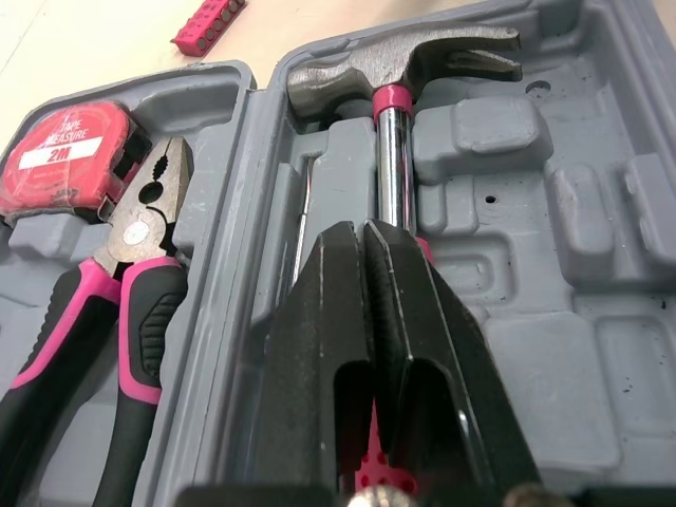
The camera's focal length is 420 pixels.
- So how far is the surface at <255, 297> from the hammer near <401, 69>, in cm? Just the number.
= 8.4
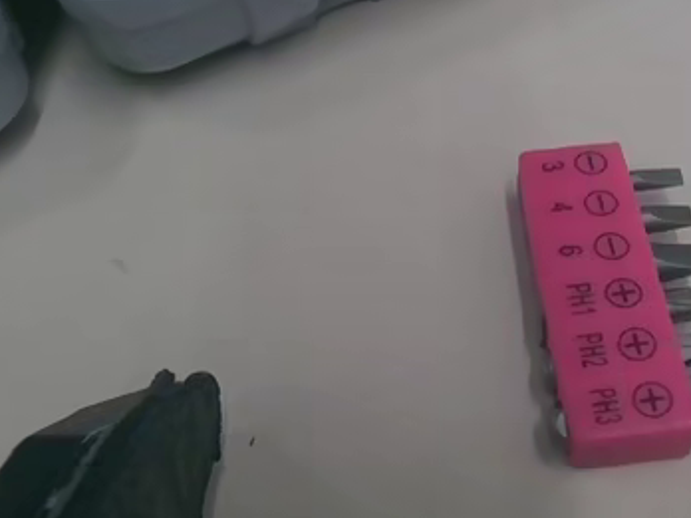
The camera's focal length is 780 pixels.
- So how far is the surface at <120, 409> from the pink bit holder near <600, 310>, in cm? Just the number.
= 5.8
